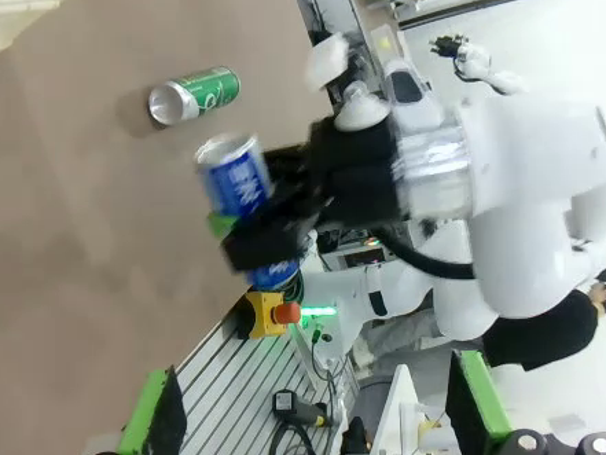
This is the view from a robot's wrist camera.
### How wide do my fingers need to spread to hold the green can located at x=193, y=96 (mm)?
48 mm

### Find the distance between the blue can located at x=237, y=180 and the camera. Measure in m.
0.381 m

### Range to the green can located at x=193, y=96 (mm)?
516 mm

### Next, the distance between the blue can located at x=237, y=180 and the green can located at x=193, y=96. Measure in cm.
18.5 cm

